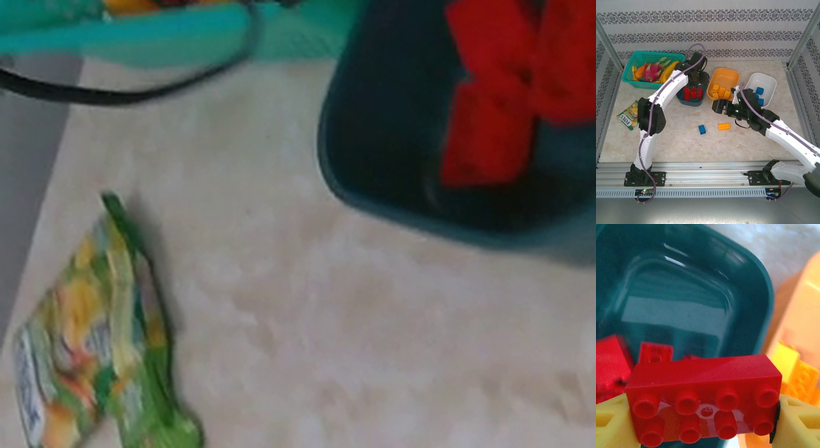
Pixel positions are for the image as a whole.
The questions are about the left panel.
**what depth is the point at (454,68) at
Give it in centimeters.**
42.3 centimeters.

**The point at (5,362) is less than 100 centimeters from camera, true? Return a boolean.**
True

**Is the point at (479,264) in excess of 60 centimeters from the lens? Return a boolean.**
False

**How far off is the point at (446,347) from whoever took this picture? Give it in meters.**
0.383 meters.

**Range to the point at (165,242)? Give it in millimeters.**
578 millimeters.

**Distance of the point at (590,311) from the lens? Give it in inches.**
13.2 inches.

